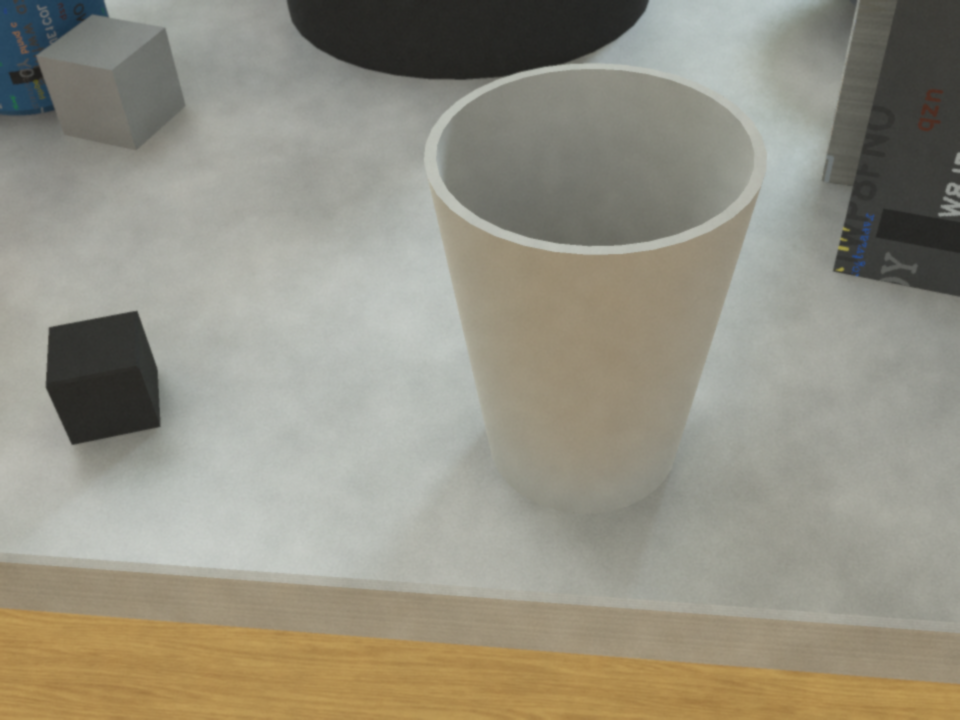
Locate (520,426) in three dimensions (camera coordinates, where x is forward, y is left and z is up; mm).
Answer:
(302, -11, -19)

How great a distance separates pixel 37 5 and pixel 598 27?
25.3 cm

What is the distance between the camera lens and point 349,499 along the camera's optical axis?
1.095 feet

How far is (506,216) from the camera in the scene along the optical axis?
1.046 ft

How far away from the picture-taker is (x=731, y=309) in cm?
38.9

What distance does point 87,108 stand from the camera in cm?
47.4

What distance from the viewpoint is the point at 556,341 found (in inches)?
10.49

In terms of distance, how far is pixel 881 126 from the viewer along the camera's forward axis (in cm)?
35.6

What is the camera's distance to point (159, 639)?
4.410ft

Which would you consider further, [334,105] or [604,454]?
[334,105]

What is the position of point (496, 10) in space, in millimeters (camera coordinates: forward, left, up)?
(489, -7, 157)

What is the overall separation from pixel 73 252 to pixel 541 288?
249 mm

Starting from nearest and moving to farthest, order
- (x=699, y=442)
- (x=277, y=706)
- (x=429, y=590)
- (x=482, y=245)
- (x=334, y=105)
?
(x=482, y=245) → (x=429, y=590) → (x=699, y=442) → (x=334, y=105) → (x=277, y=706)

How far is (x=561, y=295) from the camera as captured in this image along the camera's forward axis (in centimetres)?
25.3

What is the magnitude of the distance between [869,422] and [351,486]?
0.17 meters

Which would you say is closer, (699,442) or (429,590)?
(429,590)

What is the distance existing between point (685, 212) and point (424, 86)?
0.767 ft
